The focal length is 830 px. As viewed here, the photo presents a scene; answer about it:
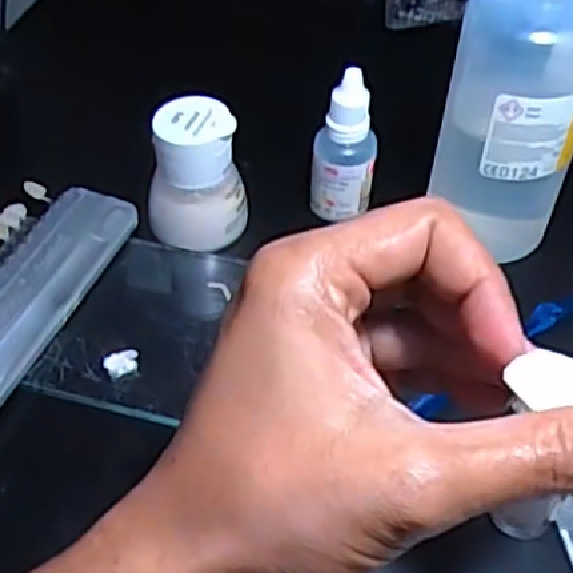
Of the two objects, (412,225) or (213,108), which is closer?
(412,225)

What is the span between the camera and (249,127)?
734 mm

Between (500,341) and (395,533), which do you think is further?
(500,341)

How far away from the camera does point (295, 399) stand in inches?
7.94

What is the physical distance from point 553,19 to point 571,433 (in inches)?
8.22

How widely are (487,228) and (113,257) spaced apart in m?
0.182

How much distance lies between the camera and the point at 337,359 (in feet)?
0.690

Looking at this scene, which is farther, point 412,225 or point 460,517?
point 412,225

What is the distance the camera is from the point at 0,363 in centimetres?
35.3

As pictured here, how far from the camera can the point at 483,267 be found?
8.84 inches

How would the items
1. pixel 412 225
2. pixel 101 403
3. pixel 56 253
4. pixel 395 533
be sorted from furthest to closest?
pixel 56 253 → pixel 101 403 → pixel 412 225 → pixel 395 533

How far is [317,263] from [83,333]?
0.619 ft

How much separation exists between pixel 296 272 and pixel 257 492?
0.190 ft

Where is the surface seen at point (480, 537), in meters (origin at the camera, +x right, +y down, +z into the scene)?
(0.074, 0.097, 0.317)

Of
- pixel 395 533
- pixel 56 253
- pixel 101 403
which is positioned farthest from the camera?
pixel 56 253

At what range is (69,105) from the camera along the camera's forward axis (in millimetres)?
617

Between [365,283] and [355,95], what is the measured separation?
0.196 meters

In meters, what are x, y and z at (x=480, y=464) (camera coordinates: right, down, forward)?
(0.044, 0.041, 0.190)

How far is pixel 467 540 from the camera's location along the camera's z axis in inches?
12.43

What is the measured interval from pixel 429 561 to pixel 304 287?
14.8 centimetres

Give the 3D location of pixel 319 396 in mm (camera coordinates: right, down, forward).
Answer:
(8, 27, 204)

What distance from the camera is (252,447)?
0.646ft

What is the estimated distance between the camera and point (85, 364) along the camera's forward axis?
1.188 ft
